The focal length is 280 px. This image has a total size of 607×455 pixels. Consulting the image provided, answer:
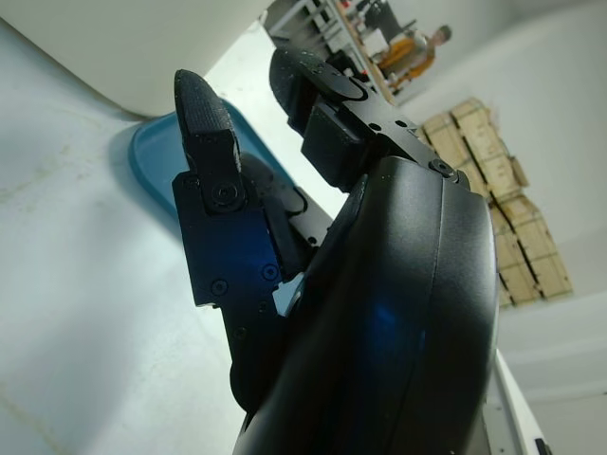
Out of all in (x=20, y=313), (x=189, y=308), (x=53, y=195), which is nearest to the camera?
(x=20, y=313)

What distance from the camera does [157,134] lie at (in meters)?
0.220

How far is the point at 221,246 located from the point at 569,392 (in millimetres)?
4533

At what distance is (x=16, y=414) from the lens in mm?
111

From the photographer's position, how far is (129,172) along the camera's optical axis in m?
0.194

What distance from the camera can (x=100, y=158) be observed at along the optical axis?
0.595 feet

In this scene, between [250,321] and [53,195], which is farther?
[53,195]

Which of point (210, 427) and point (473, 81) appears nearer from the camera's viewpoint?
point (210, 427)

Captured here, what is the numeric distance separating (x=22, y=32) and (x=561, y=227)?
4.421 metres

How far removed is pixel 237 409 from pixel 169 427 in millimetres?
47

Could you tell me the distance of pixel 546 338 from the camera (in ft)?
10.610

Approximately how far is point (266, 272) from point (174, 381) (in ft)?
0.428

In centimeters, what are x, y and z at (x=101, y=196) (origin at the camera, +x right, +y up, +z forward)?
(-11.7, 1.6, 17.3)

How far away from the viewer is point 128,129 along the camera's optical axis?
0.206 m

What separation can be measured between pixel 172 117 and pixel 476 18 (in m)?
4.539

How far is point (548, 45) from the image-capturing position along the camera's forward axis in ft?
10.055

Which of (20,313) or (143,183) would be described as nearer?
(20,313)

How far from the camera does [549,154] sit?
3.174 meters

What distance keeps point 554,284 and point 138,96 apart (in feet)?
14.510

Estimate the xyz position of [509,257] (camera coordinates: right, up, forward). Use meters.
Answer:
(2.594, -0.417, 3.397)

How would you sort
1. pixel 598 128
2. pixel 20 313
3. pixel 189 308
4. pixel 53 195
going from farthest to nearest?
pixel 598 128 > pixel 189 308 > pixel 53 195 > pixel 20 313

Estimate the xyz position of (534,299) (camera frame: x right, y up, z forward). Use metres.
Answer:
(2.863, -0.909, 3.344)

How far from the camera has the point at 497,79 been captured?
3319 millimetres
